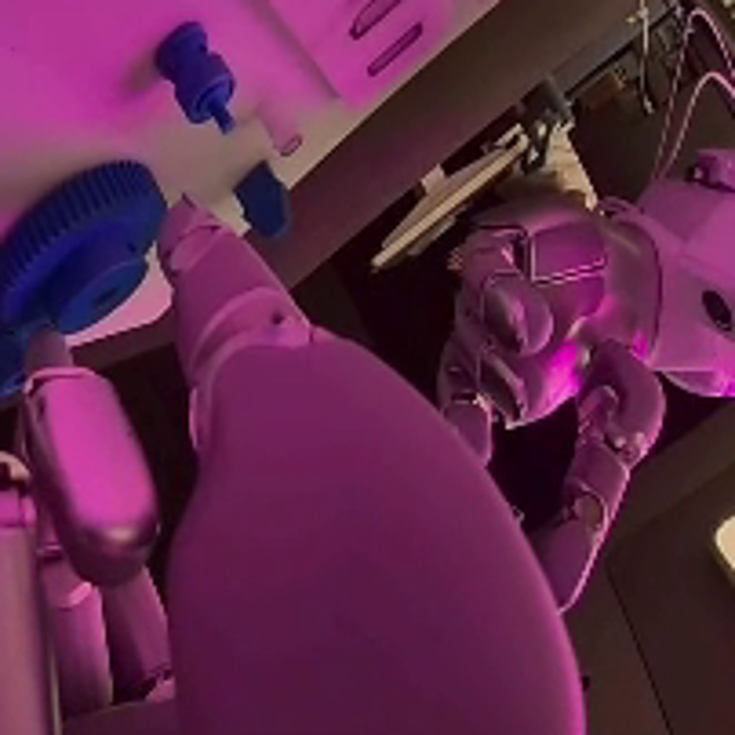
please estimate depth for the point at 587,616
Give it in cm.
224.0 cm
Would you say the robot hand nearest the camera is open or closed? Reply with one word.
Open
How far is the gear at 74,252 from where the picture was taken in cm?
11.2 cm
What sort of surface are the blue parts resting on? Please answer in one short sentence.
They are on a pale, flat tabletop that looks pink under the light.
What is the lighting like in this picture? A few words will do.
Dim, with a strong pink-purple tint
